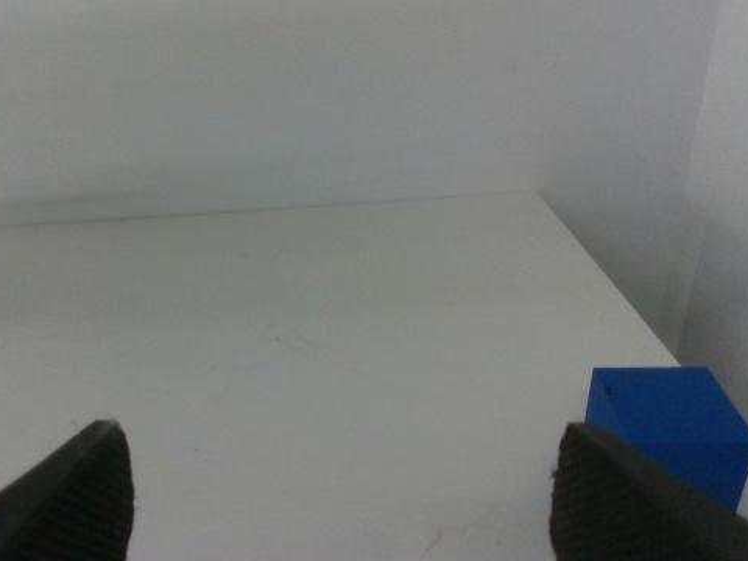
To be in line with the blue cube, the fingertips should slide 13.7 centimetres right.
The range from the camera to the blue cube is 27.8 centimetres.
